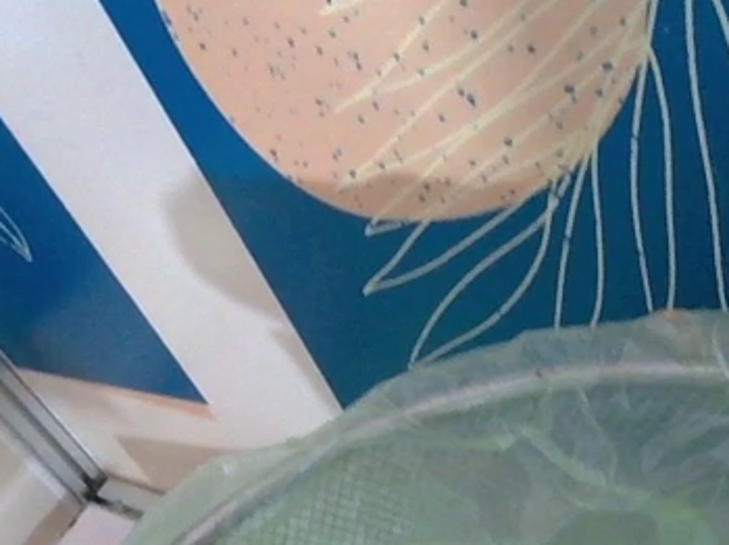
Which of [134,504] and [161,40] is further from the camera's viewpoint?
[134,504]

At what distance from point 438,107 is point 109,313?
30.8 cm

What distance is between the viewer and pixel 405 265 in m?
0.332

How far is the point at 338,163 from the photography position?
0.312 m

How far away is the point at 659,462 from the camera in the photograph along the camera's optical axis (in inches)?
7.53

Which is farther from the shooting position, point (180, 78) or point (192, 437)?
point (192, 437)

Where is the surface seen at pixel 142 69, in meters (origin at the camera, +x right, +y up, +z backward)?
(-0.089, 0.081, -0.333)

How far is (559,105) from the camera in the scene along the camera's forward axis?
24.9cm

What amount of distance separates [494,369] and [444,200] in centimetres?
10.2

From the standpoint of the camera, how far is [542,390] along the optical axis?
0.656 feet

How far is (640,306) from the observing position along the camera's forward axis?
0.286m

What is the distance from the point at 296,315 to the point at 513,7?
0.201 meters

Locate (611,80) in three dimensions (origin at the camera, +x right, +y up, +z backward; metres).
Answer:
(0.067, 0.052, -0.236)

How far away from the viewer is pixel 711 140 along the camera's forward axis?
233 millimetres

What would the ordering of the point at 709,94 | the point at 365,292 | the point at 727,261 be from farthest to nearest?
the point at 365,292
the point at 727,261
the point at 709,94

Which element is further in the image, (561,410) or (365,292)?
(365,292)

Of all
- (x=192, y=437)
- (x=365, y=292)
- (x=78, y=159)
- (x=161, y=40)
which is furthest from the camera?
(x=192, y=437)

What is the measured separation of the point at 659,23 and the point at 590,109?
3.2 centimetres

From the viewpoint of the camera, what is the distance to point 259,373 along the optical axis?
0.460 meters

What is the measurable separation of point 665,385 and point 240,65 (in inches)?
7.49

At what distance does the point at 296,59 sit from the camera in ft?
0.945

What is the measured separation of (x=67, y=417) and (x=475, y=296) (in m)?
0.494

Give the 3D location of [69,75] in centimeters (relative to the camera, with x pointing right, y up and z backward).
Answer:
(-12.9, 8.6, -36.0)
